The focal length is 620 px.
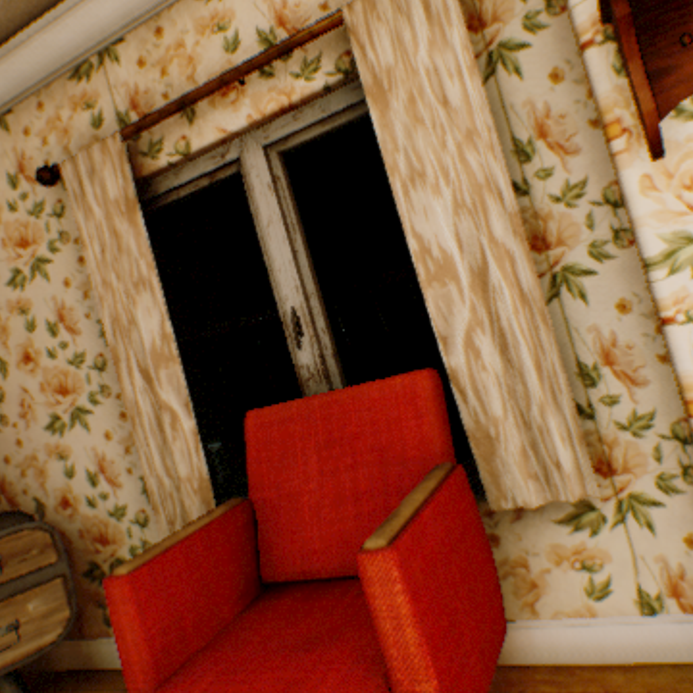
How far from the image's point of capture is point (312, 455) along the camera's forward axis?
7.70ft

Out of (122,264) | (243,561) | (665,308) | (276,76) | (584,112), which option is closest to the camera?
(665,308)

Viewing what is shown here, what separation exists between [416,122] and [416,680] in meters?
1.70

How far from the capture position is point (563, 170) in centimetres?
210

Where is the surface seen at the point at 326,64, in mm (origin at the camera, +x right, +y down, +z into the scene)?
(-83, -1117, 2392)

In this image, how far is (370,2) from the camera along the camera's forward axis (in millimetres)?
2163

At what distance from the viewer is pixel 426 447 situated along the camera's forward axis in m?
2.14

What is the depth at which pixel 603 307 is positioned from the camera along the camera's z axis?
2.11 metres

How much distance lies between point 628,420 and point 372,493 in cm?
91

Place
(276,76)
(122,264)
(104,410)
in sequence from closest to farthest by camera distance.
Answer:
(276,76) < (122,264) < (104,410)

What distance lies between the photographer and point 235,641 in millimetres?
1931

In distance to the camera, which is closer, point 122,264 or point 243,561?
point 243,561

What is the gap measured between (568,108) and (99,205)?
6.64 feet

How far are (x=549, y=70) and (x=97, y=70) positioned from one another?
206cm

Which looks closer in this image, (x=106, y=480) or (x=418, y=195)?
(x=418, y=195)

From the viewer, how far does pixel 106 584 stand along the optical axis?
183 cm

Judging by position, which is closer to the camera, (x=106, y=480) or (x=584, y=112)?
(x=584, y=112)

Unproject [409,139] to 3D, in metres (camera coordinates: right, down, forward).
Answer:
(0.22, -0.74, 2.16)

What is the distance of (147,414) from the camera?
9.27 feet

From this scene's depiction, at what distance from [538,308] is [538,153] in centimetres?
54

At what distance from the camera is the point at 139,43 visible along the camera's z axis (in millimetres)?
2738

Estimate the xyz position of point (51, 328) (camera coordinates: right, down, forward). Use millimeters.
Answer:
(-1558, -102, 3187)

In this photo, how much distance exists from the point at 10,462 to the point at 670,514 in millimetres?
3268
